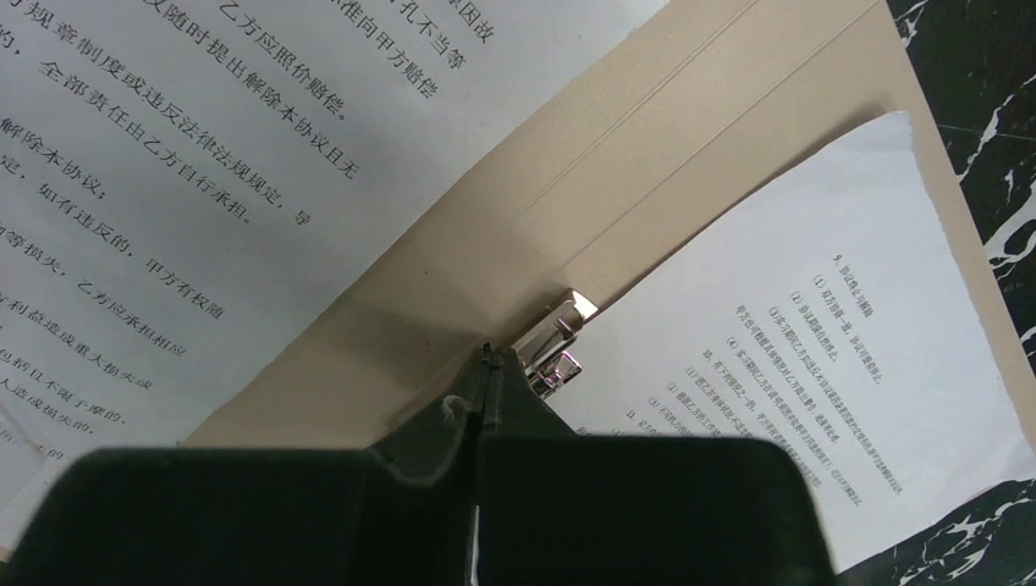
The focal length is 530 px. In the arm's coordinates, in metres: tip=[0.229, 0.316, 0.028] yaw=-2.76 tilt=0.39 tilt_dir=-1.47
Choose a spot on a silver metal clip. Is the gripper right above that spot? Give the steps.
Silver metal clip: at (551, 366)
Spot straight below the gripper: (488, 339)
Gap right in the picture ≈ 0.019 m
Gap up in the picture ≈ -0.011 m
Picture right, in the arm's axes = (cos(yaw), sin(yaw)) = (cos(-2.76), sin(-2.76)) = (-0.928, -0.372)
Picture up, in the arm's axes = (-sin(yaw), cos(yaw)) = (0.372, -0.928)
Move = gap right × picture right + gap up × picture up = 0.019 × (-0.928, -0.372) + (-0.011) × (0.372, -0.928) = (-0.022, 0.003) m
Goal = tip + move = (0.229, 0.316) + (-0.022, 0.003) = (0.207, 0.319) m
Length of the move = √((-0.022)² + 0.003²) = 0.022 m
Lined up (within 0.02 m)? 0.022 ≥ 0.02, so no
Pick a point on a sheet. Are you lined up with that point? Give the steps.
Sheet: at (797, 338)
Spot straight below the gripper: (488, 339)
Gap right in the picture ≈ 0.104 m
Gap up in the picture ≈ -0.010 m
Picture right, in the arm's axes = (cos(yaw), sin(yaw)) = (cos(-2.76), sin(-2.76)) = (-0.928, -0.372)
Picture up, in the arm's axes = (-sin(yaw), cos(yaw)) = (0.372, -0.928)
Move = gap right × picture right + gap up × picture up = 0.104 × (-0.928, -0.372) + (-0.010) × (0.372, -0.928) = (-0.100, -0.029) m
Goal = tip + move = (0.229, 0.316) + (-0.100, -0.029) = (0.129, 0.287) m
Length of the move = √((-0.100)² + (-0.029)²) = 0.104 m
Lined up (within 0.02 m)? 0.104 ≥ 0.02, so no
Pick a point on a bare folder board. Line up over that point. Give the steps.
Bare folder board: at (743, 78)
Spot straight below the gripper: (488, 339)
Gap right in the picture ≈ 0.065 m
Gap up in the picture ≈ 0.072 m
Picture right, in the arm's axes = (cos(yaw), sin(yaw)) = (cos(-2.76), sin(-2.76)) = (-0.928, -0.372)
Picture up, in the arm's axes = (-sin(yaw), cos(yaw)) = (0.372, -0.928)
Move = gap right × picture right + gap up × picture up = 0.065 × (-0.928, -0.372) + 0.072 × (0.372, -0.928) = (-0.034, -0.091) m
Goal = tip + move = (0.229, 0.316) + (-0.034, -0.091) = (0.195, 0.225) m
Length of the move = √((-0.034)² + (-0.091)²) = 0.097 m
Lined up before moving (within 0.02 m)? 0.097 ≥ 0.02, so no
